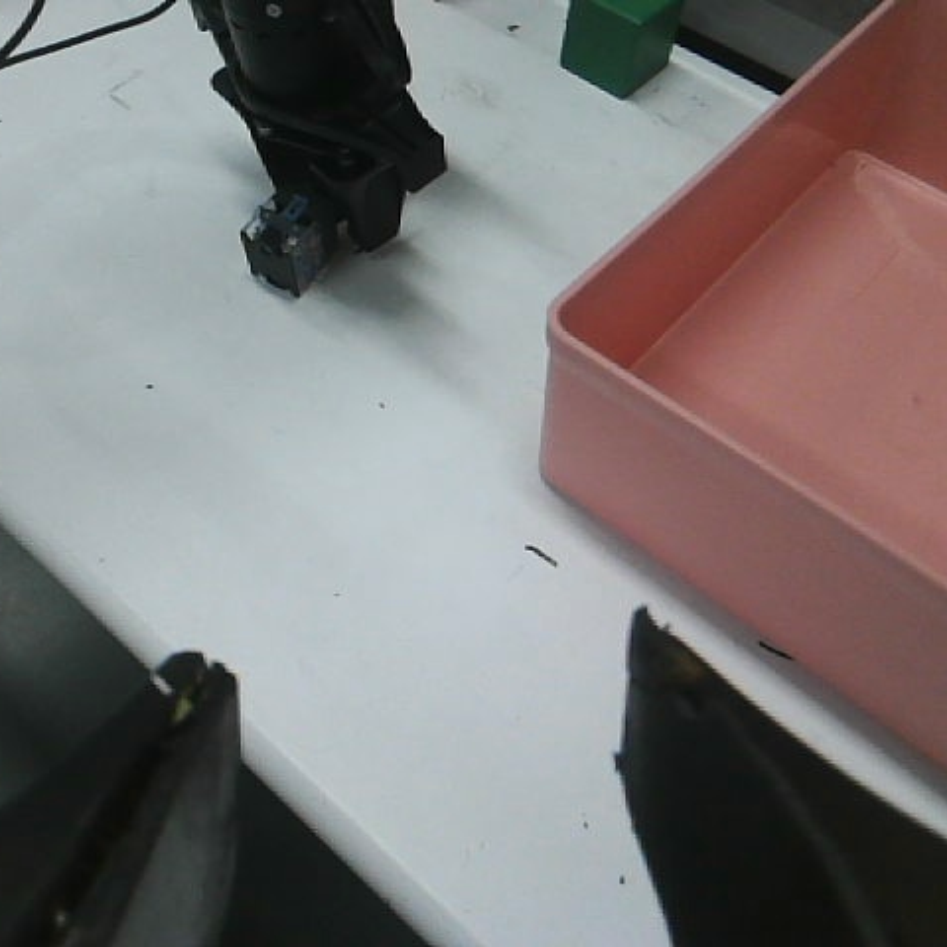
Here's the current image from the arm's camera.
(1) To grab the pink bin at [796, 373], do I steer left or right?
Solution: right
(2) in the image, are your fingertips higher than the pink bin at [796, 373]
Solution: no
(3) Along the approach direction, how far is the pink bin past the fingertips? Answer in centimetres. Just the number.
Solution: 34
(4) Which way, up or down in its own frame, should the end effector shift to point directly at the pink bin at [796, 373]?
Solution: down
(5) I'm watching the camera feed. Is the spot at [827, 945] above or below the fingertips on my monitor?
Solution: below
